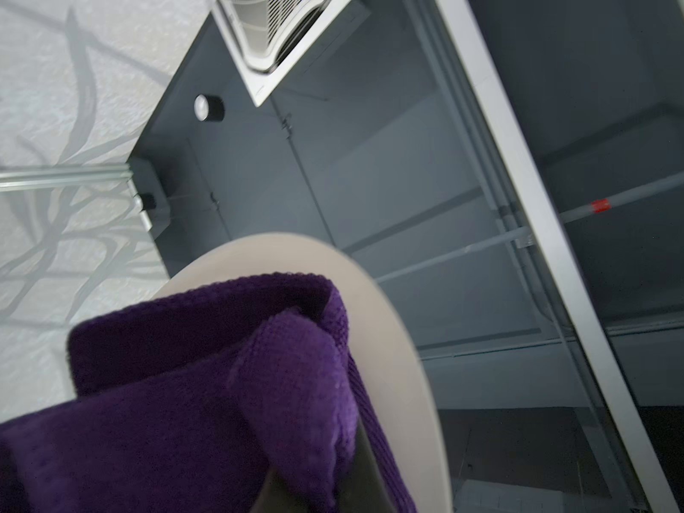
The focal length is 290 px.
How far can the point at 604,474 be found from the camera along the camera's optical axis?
175.9 cm

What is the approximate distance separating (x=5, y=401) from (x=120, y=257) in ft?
1.017

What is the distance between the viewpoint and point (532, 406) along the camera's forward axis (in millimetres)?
1775

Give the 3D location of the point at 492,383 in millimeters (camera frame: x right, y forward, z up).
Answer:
(939, 1877, -747)

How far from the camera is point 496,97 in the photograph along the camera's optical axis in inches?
46.05

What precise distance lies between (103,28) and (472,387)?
2260 millimetres

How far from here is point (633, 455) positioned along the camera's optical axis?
1249 mm

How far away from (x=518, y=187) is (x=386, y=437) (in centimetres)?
135.8

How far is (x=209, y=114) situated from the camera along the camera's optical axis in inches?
81.66

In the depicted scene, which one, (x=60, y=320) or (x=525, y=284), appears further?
(x=525, y=284)

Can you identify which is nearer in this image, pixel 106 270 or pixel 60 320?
pixel 60 320

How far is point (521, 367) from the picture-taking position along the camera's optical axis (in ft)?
5.774

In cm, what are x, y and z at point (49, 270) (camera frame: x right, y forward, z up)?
(-60.5, 55.2, -2.7)

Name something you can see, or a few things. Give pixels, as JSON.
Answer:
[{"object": "purple cloth", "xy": [201, 399]}]

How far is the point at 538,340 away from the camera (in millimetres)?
1729

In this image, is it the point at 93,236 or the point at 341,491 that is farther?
the point at 93,236

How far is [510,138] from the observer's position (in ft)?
3.887

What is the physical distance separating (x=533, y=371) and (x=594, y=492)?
78.1 centimetres
